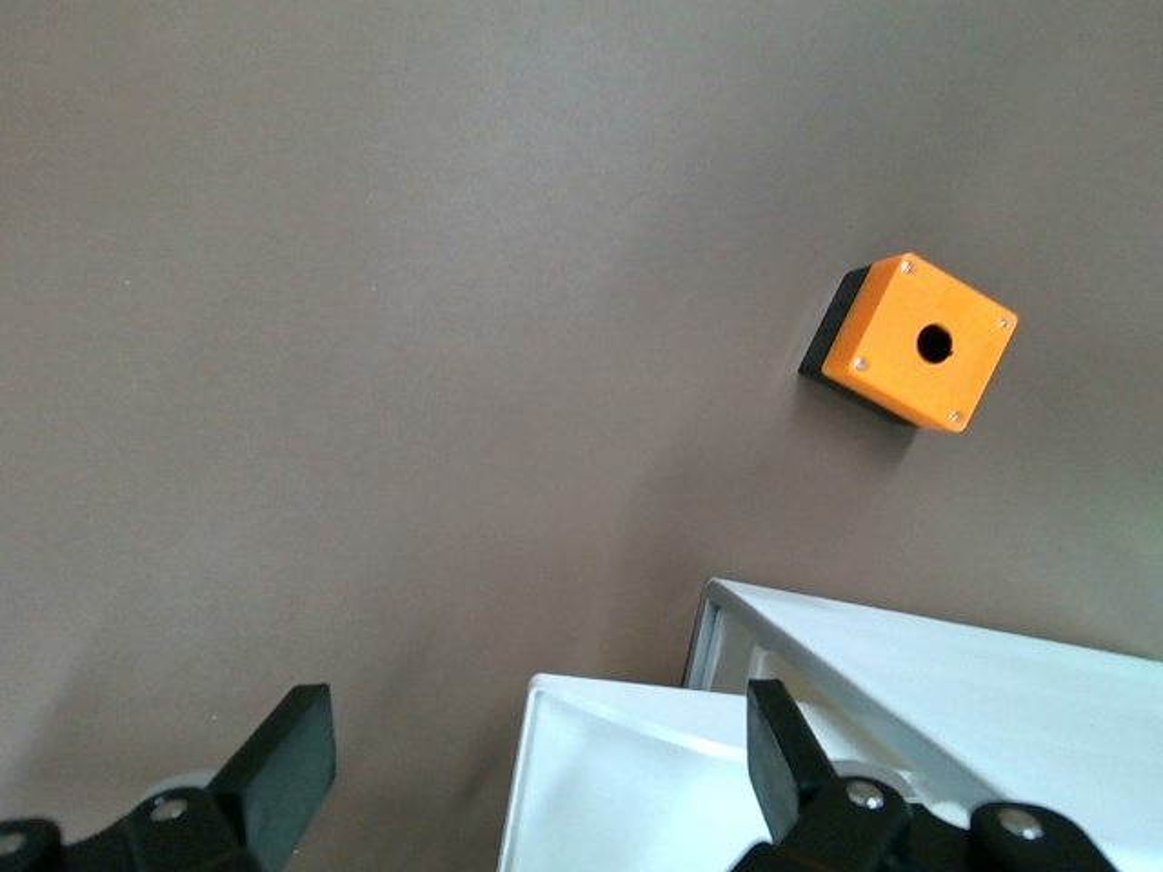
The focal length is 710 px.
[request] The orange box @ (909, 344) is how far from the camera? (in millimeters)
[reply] Around 377 millimeters
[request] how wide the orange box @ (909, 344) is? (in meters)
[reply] Around 0.085 meters
